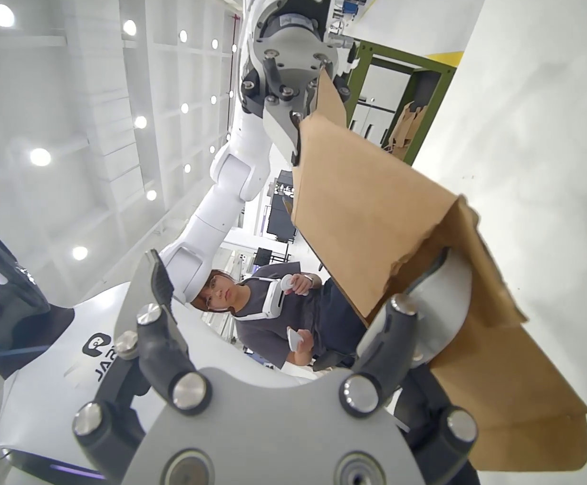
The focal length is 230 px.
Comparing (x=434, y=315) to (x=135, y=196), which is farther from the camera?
(x=135, y=196)

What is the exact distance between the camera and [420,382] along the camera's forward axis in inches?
2.85

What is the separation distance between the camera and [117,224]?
14.686ft

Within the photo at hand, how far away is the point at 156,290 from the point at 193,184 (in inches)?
289.83

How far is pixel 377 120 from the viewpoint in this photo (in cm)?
150.4

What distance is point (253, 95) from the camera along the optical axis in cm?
16.4

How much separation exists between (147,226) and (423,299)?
21.134 ft

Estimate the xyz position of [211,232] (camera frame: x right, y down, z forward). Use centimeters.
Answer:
(-19.0, -2.6, 50.7)

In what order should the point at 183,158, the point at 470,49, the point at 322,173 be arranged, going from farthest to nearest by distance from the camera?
the point at 183,158
the point at 470,49
the point at 322,173

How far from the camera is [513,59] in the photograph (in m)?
0.300

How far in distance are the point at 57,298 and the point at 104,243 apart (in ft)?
4.046

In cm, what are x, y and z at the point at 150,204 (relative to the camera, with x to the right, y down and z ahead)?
(-354.1, -95.1, 534.5)

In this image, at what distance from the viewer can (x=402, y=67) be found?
3.010 feet

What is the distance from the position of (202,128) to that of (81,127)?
322.2 cm

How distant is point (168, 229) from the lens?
591.9 cm

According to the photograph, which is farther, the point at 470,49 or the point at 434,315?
the point at 470,49

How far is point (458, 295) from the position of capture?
0.078m
